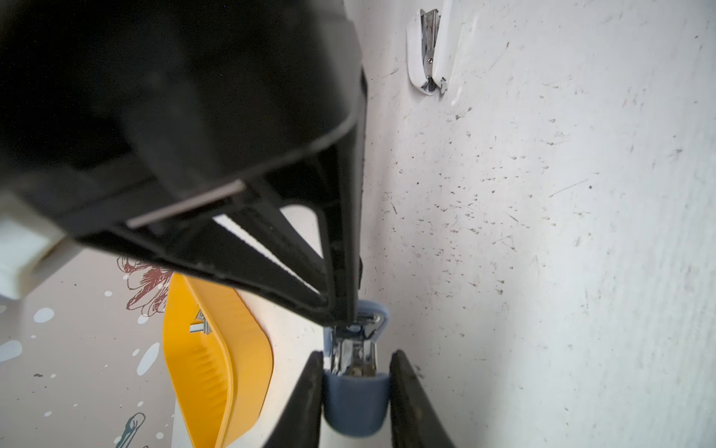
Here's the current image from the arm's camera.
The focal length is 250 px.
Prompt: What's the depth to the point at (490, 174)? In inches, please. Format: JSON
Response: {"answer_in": 7.2}

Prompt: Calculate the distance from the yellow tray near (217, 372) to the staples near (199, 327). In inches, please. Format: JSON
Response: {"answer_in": 3.5}

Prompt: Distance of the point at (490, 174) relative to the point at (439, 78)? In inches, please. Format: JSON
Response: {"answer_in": 3.5}

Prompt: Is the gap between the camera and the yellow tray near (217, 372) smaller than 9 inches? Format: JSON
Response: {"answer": false}

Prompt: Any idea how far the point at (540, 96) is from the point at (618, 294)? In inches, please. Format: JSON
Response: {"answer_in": 4.7}

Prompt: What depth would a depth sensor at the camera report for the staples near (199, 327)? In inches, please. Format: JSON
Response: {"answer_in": 18.5}

